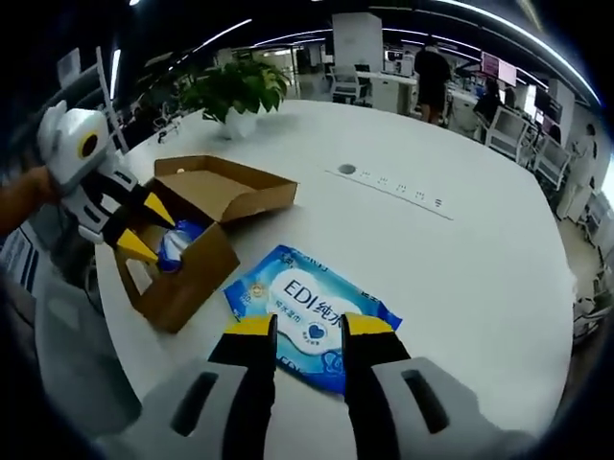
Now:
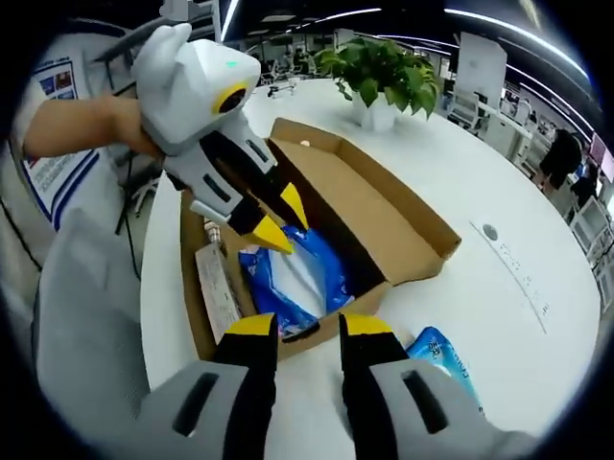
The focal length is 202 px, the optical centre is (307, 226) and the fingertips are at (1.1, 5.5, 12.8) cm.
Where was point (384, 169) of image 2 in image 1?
[234, 163]
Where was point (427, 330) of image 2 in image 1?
[276, 248]
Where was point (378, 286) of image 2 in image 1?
[209, 227]
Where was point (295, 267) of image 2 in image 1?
[180, 246]
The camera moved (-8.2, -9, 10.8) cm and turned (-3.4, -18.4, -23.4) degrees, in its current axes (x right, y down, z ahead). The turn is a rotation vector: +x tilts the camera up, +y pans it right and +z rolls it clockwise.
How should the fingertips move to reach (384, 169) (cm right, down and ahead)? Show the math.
Match in image 1: (234, 163)
Lens distortion: too large to triangulate
Depth by eye ≈ 30.8 cm
Right of the camera ≈ 12.7 cm
Down from the camera ≈ -9.5 cm
From the fingertips = (right, down, depth) − fingertips = (12.7, -9.5, 30.8) − (1.1, 5.5, 12.8) = (11.6, -15.0, 18.0) cm
If I closed now, would that point be between the fingertips? no
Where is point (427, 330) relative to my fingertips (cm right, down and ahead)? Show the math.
Match in image 1: (276, 248)
Lens distortion: too large to triangulate
Depth by eye ≈ 15.6 cm
Right of the camera ≈ 11.9 cm
Down from the camera ≈ 10.3 cm
From the fingertips = (right, down, depth) − fingertips = (11.9, 10.3, 15.6) − (1.1, 5.5, 12.8) = (10.8, 4.8, 2.8) cm
If I closed now, would that point be between the fingertips? no
